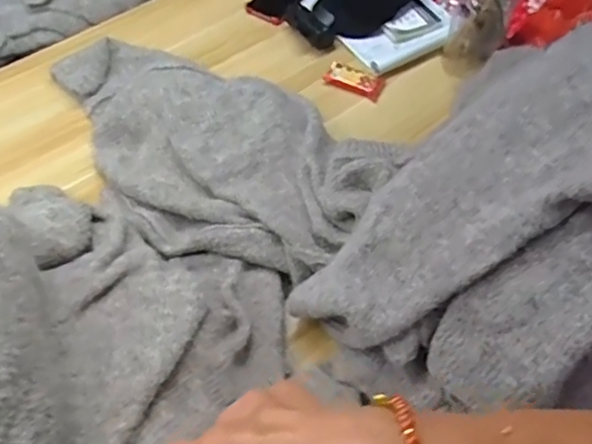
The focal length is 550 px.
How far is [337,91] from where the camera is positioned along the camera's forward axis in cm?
89.8

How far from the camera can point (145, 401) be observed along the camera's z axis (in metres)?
0.46

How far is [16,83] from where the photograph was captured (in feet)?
3.01

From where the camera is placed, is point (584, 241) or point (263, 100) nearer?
point (584, 241)

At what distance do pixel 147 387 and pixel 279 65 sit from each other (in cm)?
63.5

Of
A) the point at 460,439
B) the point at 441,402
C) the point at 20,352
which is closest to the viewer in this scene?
the point at 460,439

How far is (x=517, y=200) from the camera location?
514 millimetres

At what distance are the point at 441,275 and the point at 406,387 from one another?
0.471 feet

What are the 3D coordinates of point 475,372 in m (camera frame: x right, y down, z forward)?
(0.177, 0.149, 0.547)

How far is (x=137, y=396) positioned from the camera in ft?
1.50

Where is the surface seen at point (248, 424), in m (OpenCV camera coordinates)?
(-0.024, 0.102, 0.279)

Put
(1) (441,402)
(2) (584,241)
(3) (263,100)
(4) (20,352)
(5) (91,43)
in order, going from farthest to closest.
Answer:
(5) (91,43) > (3) (263,100) > (1) (441,402) > (2) (584,241) > (4) (20,352)

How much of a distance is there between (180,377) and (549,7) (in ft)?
3.02

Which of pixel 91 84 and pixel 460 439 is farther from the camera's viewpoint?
pixel 91 84

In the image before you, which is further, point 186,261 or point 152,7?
point 152,7

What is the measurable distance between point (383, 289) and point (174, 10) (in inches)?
27.26

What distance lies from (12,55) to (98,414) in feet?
2.59

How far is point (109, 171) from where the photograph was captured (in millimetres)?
771

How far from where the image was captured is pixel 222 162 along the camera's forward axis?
0.74 metres

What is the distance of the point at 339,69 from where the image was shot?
2.949ft

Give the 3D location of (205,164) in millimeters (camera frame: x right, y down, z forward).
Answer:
(-121, -76, 739)

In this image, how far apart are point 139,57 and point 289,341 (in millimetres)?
523

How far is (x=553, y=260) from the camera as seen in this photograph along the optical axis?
1.639ft
